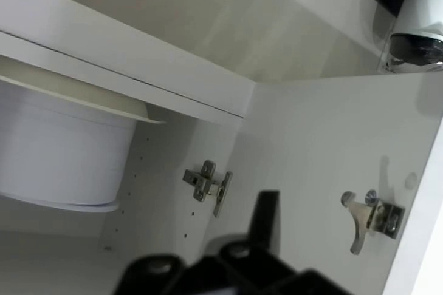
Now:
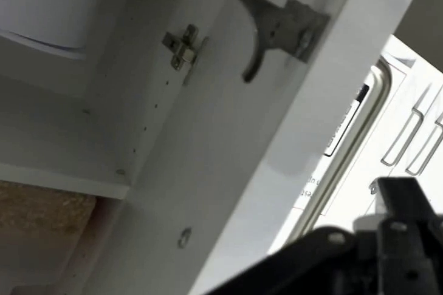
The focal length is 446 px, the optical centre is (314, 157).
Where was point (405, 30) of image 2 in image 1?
hidden
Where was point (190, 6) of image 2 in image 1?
[202, 146]
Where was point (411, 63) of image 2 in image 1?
hidden
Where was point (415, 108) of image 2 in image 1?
hidden
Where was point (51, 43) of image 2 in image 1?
[94, 203]
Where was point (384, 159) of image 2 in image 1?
hidden
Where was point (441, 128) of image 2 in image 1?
hidden
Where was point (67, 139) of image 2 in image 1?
[105, 281]
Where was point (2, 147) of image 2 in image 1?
out of view
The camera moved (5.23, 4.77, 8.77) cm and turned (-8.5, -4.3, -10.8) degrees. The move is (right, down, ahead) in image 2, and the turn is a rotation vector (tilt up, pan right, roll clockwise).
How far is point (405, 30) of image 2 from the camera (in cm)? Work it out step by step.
In image 1: hidden, so can't triangulate
Depth: about 114.8 cm
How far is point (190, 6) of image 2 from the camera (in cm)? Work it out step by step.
In image 1: (202, 146)
Lens distortion: small
Corrected for the turn = (202, 146) rotated by (8.5, 4.3, 10.8) degrees = (245, 62)
Parallax in y = 62 - 6 = 56 px
Pixels from centre = 62 - 157 = -95 px
Depth = (focal length * move down - pixels from centre * move ahead) / parallax = (446 * 4.77 - (-95) * 8.77) / 56 = (2127.42 - (-833.15)) / 56 = 2960.57 / 56 = 52.9 cm
